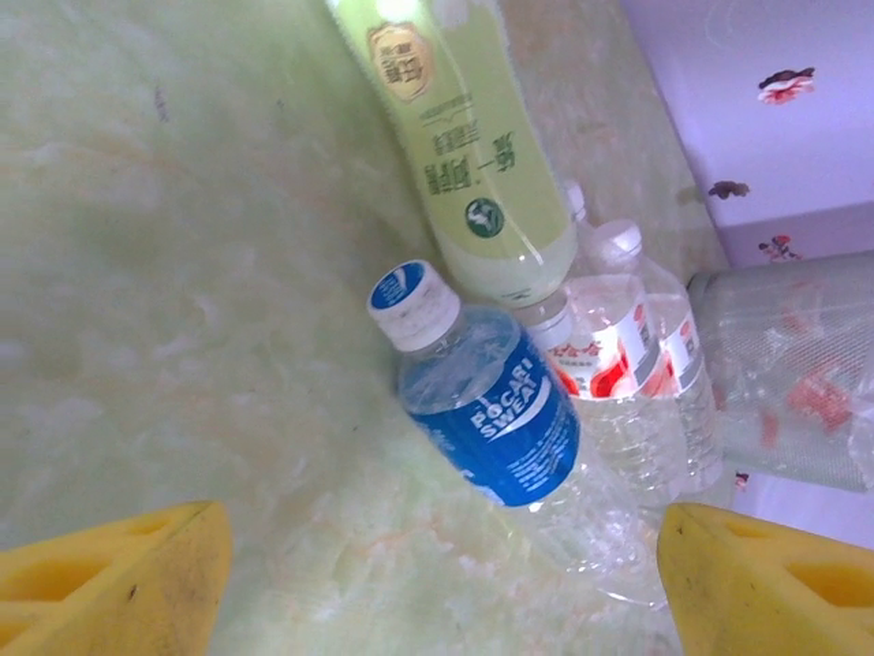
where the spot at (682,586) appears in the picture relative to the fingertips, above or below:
below
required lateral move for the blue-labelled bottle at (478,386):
right
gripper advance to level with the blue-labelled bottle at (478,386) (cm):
10.0
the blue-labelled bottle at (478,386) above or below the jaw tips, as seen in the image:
above
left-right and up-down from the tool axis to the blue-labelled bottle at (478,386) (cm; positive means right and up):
[1.3, -4.7]
